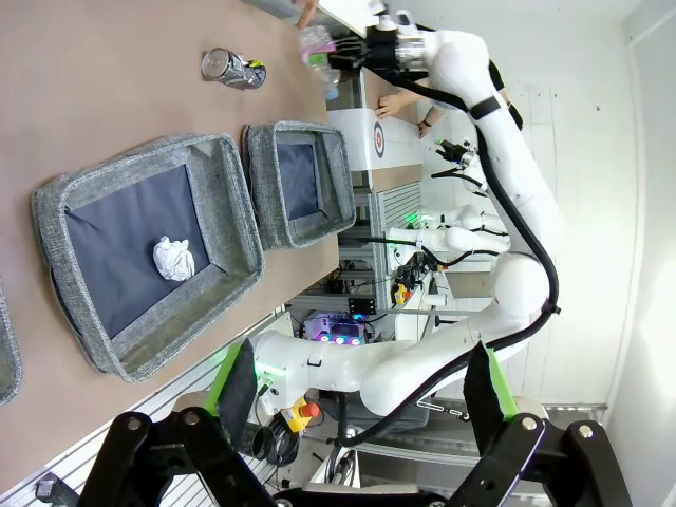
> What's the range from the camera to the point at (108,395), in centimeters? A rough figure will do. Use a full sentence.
From the lens, the point at (108,395) is about 42cm away.
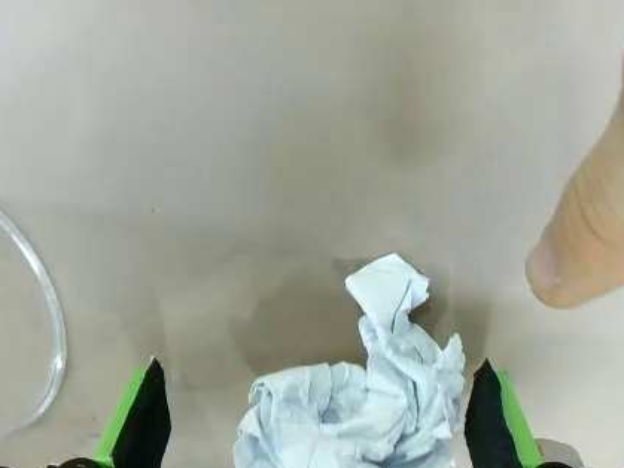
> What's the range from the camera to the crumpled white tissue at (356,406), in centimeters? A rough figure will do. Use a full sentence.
From the lens, the crumpled white tissue at (356,406) is about 14cm away.
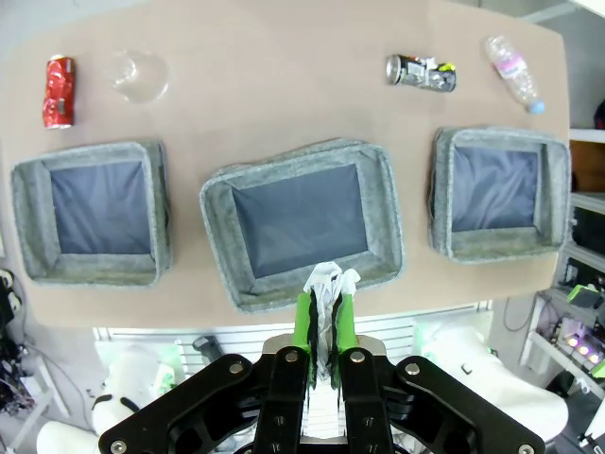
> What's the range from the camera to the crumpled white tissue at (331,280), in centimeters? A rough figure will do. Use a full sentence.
From the lens, the crumpled white tissue at (331,280) is about 15cm away.
